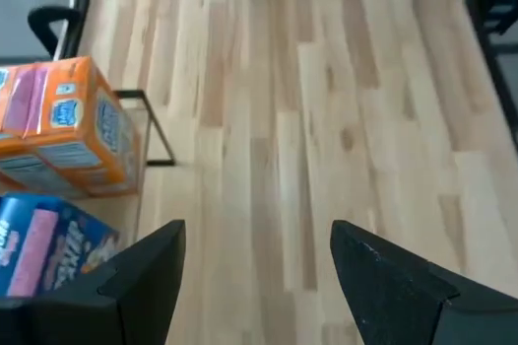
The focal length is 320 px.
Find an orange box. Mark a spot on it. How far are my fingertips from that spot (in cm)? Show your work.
Where the fingertips would meet: at (263, 235), depth ≈ 11.0 cm
Orange box: at (84, 136), depth ≈ 21.9 cm
Forward = object depth − fingertip depth = 21.9 − 11.0 = 10.9 cm
Right of the fingertips ≈ -11.3 cm
Down from the fingertips ≈ -4.9 cm
Total distance = √(forward² + right² + down²) = √(10.9² + (-11.3)² + (-4.9)²) = 16.4 cm
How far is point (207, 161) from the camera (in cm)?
49.7
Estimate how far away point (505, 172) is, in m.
0.470
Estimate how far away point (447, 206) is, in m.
0.454
